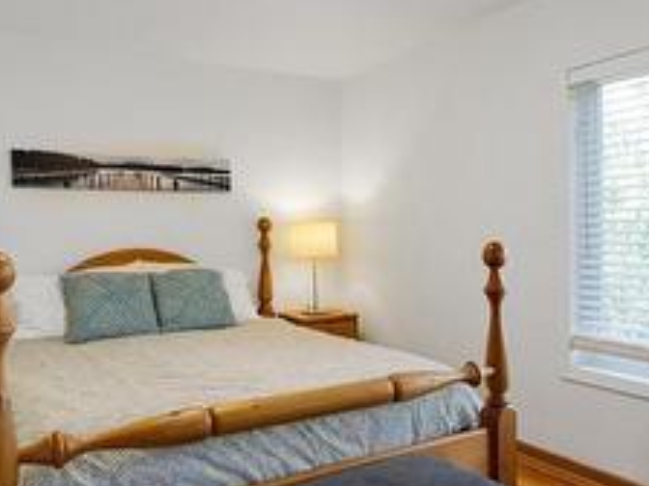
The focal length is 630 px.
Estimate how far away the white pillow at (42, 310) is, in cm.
334.7
